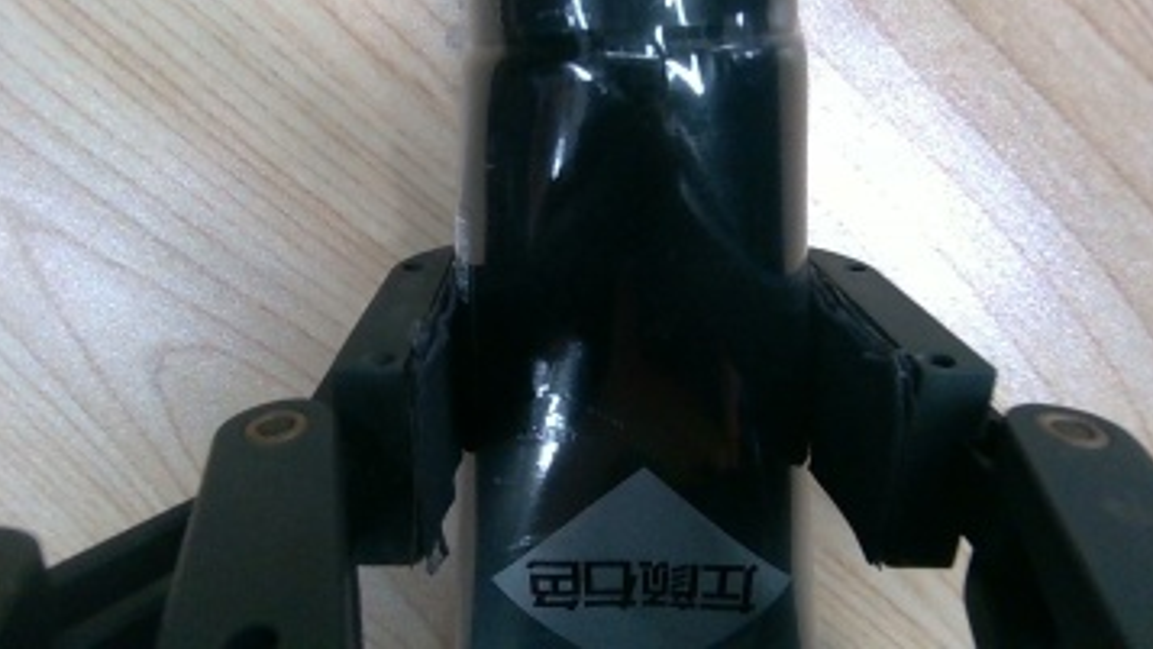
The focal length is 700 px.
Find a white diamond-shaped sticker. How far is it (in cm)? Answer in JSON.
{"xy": [641, 579], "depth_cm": 7.7}
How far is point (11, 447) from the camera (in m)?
0.110
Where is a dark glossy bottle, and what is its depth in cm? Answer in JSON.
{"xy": [631, 221], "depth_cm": 6.7}
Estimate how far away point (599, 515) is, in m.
0.075
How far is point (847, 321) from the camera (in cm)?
7.7
